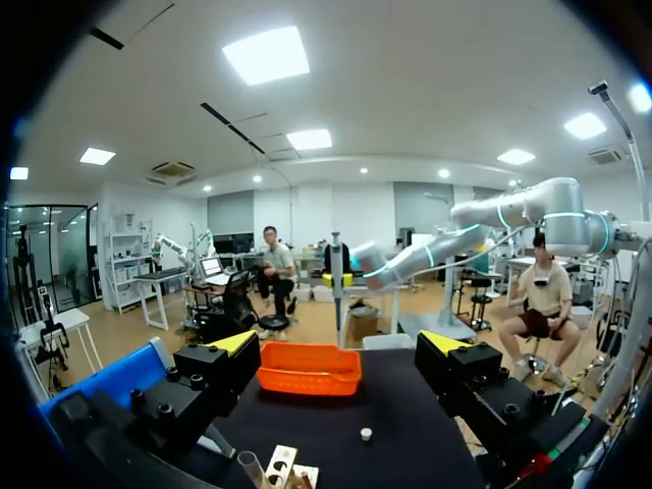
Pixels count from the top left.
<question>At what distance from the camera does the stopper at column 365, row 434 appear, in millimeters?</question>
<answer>326 mm</answer>
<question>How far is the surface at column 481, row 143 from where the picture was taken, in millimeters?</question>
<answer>2572 mm</answer>
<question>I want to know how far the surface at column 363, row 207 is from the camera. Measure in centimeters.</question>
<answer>530.6 cm</answer>
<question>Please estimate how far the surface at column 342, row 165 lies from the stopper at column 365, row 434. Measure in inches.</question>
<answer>167.7 in</answer>
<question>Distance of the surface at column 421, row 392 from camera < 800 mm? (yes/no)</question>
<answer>Yes</answer>
